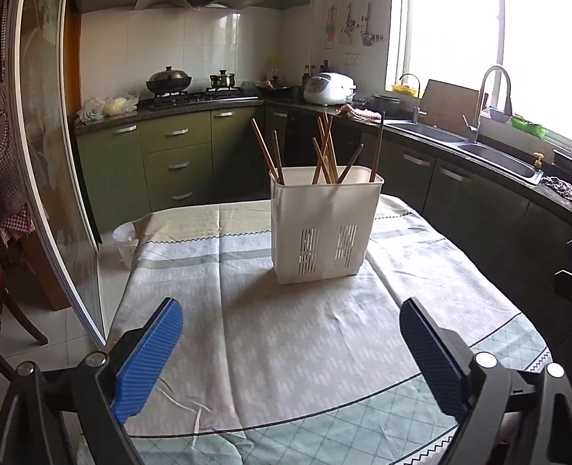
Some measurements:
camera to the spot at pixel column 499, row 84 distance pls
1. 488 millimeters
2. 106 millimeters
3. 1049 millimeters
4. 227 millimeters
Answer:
3
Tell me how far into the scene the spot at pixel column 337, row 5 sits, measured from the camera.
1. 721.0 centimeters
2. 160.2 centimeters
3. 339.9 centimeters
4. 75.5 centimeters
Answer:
2
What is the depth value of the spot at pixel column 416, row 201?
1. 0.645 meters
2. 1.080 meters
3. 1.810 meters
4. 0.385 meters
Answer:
2
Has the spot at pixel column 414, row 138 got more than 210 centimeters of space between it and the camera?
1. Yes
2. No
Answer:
2
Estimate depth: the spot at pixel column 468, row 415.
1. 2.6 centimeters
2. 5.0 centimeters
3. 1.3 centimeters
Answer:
2
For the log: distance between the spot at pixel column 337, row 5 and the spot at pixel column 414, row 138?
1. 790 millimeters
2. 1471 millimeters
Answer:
2
